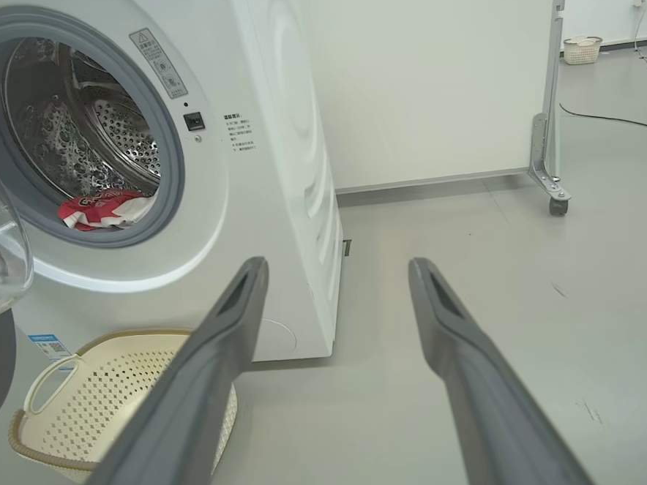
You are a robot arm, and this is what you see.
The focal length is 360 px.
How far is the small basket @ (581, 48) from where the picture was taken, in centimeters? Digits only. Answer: 232.7
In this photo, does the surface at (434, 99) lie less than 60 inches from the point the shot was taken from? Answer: yep
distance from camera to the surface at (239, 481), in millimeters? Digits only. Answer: 481
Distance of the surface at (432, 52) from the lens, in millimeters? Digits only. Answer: 861
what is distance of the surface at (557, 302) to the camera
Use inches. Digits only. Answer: 25.9
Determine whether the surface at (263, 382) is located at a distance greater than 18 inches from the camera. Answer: yep
